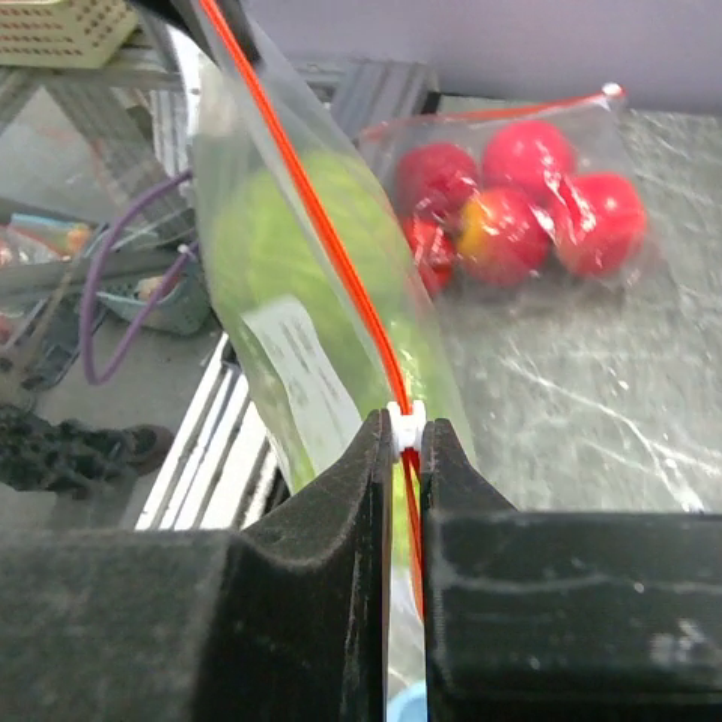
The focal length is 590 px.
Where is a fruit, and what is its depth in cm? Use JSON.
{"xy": [503, 244], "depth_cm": 44.6}
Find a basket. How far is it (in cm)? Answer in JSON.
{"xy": [51, 33], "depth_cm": 65.2}
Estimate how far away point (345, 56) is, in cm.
66.8
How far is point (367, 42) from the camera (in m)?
0.64
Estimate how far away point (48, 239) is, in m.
0.81
